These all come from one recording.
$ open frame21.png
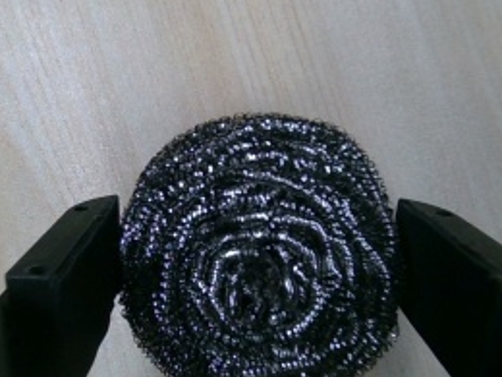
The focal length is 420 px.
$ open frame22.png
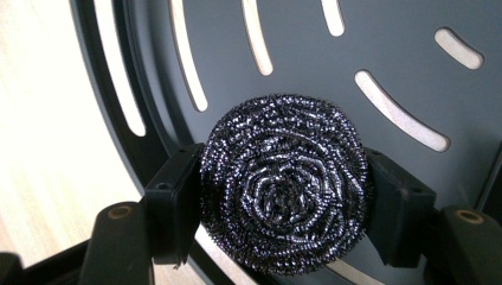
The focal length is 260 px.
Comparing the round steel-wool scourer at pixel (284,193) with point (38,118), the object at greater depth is point (38,118).
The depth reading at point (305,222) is 7.6 cm.
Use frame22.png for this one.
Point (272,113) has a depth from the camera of 7.9 cm.
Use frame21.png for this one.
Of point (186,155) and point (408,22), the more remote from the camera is point (408,22).
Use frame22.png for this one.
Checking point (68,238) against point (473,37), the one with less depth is point (473,37).
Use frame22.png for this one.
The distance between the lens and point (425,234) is 6.8 cm.
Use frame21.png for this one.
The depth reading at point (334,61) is 11.2 cm.
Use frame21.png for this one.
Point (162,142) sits 11.2 cm from the camera.
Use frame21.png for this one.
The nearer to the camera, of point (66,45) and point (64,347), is point (64,347).
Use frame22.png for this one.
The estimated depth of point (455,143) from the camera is 12.6 cm.
